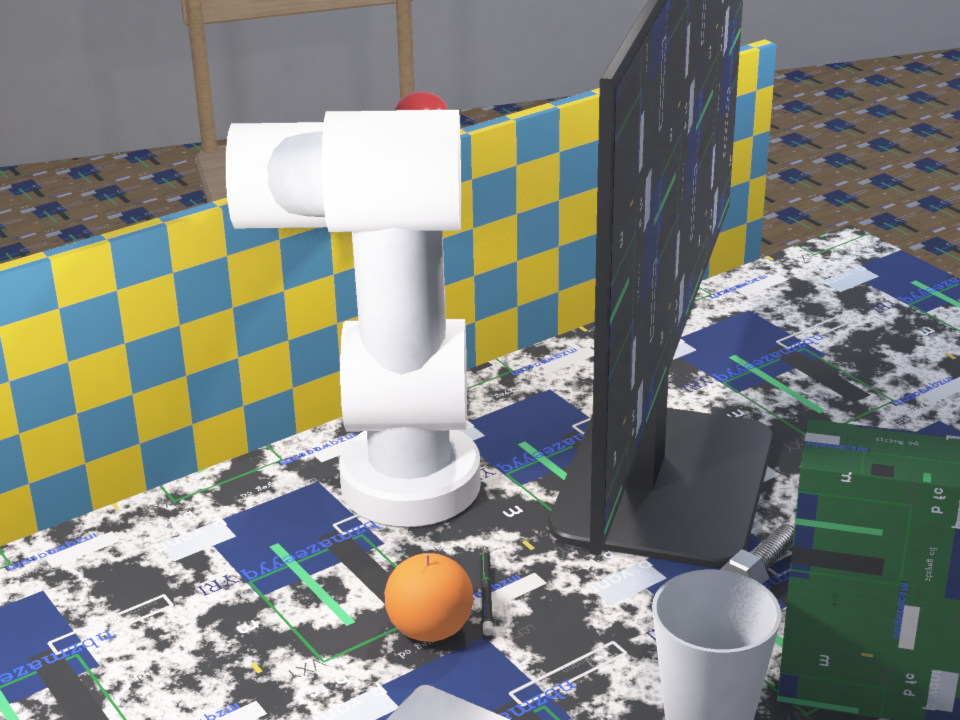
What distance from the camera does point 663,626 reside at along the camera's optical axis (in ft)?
3.824

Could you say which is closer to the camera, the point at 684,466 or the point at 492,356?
the point at 684,466

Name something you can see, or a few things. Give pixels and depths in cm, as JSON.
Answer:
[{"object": "cup", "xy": [718, 625], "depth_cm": 123.3}, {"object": "monitor", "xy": [653, 297], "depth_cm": 125.7}]

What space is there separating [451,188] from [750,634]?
0.398m

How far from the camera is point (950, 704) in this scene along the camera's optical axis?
1210 millimetres

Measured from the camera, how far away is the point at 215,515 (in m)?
1.462

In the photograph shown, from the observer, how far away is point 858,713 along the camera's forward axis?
4.052 feet

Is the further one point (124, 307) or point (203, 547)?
point (124, 307)

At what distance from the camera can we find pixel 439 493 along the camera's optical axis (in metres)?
1.429

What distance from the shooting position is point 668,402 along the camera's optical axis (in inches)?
63.18

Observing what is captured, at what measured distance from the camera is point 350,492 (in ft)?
4.760

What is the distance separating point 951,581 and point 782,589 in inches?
8.83

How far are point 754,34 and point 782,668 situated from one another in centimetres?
353.7

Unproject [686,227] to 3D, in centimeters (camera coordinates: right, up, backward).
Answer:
(17.0, 10.9, -137.9)

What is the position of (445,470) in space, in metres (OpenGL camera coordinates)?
(-0.030, -0.096, -1.454)

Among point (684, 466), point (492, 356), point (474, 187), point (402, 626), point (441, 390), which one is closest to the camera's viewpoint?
point (402, 626)

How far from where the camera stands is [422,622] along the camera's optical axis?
128.0 cm

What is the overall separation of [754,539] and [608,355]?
0.380m
